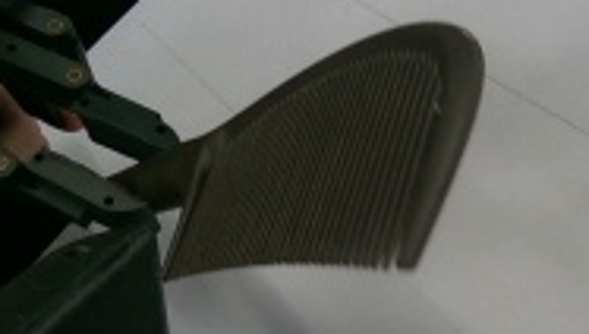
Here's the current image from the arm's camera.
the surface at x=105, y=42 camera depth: 21 in
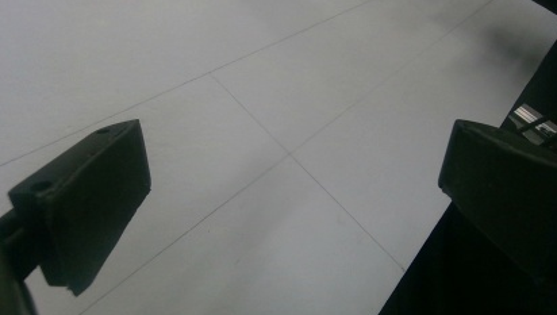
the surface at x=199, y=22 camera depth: 10 in
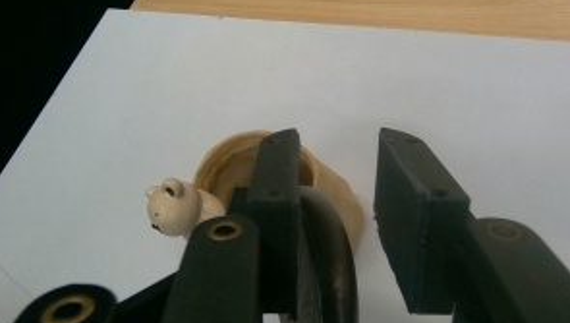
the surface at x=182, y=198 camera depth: 8 in
